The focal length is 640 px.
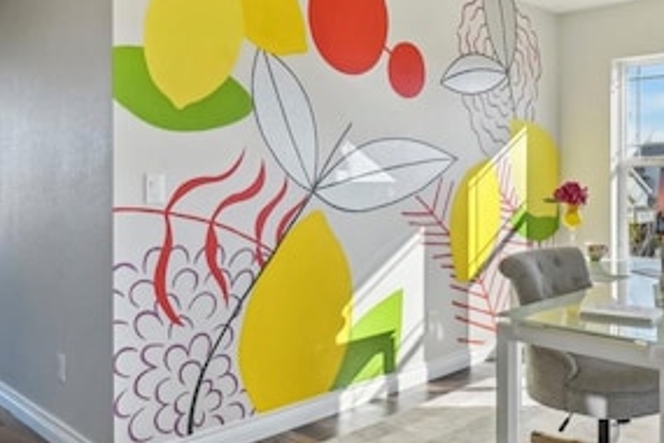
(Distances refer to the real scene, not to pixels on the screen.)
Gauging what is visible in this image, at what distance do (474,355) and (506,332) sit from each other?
2279 mm

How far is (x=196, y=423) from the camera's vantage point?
309 centimetres

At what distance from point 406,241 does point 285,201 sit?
88 centimetres

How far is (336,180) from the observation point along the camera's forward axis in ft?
11.4

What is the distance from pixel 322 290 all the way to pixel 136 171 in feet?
3.64

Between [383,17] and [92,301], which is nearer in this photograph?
[92,301]

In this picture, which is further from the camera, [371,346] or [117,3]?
[371,346]

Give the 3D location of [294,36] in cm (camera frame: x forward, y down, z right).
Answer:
(325, -94, -16)

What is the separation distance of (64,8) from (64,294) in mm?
1315

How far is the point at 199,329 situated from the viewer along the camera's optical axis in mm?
3062

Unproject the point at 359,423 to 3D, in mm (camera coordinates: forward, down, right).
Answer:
(3361, 1019, 176)

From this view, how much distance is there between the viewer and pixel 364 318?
3.63 metres

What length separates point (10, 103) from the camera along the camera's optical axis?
12.5ft

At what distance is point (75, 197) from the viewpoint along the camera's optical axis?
3124 mm

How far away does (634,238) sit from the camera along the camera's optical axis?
4.29 m

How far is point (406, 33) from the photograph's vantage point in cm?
375

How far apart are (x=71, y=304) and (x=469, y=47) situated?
270 centimetres

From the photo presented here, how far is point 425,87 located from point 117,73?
1.78 m

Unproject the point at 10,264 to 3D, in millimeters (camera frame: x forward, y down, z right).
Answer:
(3867, 211, -1644)

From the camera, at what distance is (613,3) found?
4.33m

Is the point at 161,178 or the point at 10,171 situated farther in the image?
the point at 10,171
